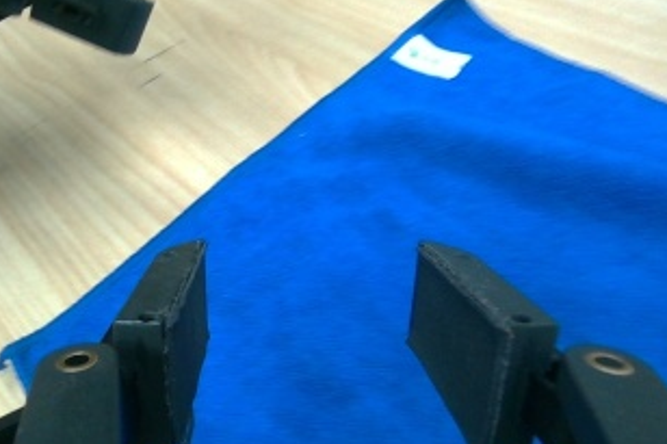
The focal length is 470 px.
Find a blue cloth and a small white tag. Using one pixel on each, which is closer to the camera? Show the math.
Blue cloth: at (518, 163), depth ≈ 19.9 cm
Small white tag: at (419, 57), depth ≈ 25.7 cm
Comparison: 19.9 < 25.7
Answer: blue cloth
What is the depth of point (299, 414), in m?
0.161
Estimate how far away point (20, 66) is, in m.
0.321
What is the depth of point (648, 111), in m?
0.215
